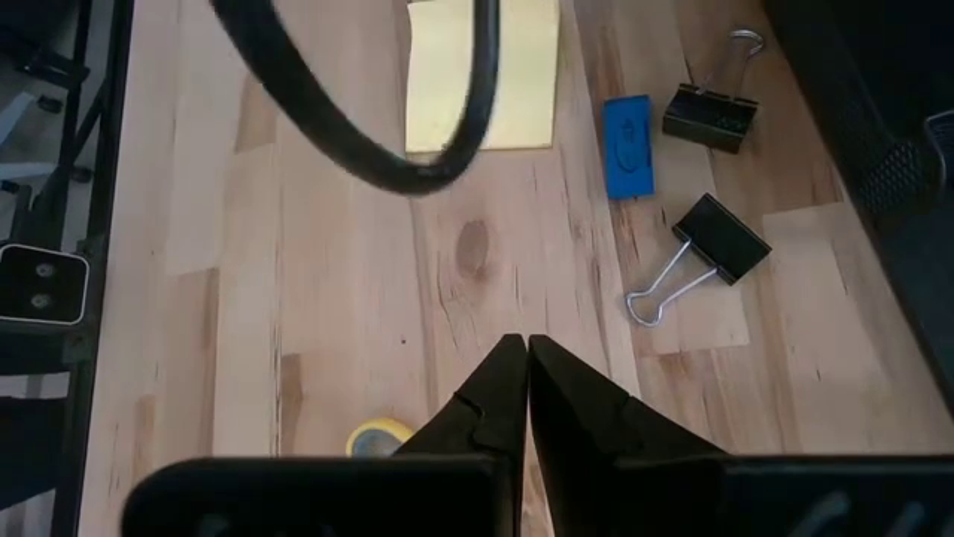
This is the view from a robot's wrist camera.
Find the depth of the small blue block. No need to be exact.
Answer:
8 inches.
